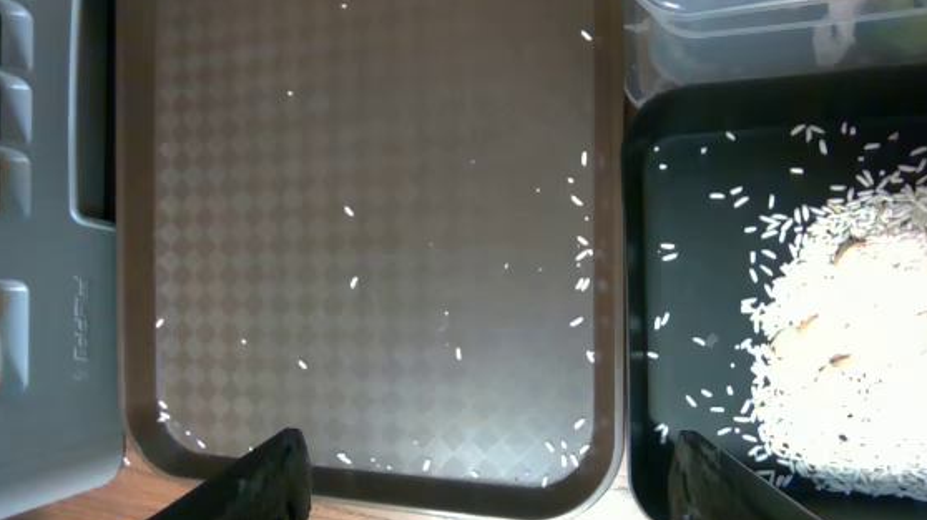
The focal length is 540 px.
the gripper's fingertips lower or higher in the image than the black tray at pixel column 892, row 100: Lower.
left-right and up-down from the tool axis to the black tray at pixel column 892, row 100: Right 7 inches; up 2 inches.
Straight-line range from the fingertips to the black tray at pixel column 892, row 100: 10 inches.
